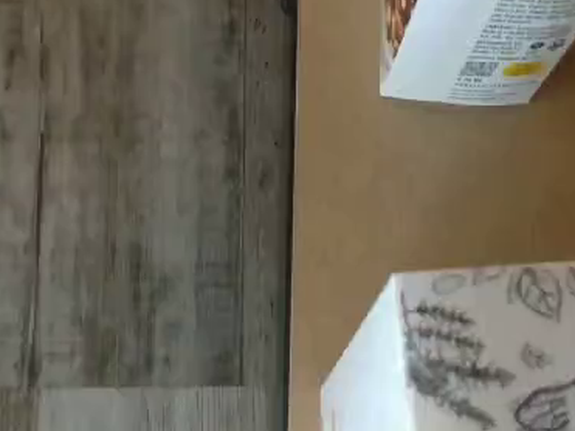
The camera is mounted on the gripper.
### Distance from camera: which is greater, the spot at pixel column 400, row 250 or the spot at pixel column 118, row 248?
the spot at pixel column 118, row 248

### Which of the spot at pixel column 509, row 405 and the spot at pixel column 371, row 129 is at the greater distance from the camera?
the spot at pixel column 371, row 129

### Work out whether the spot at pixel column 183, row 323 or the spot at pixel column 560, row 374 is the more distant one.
the spot at pixel column 183, row 323

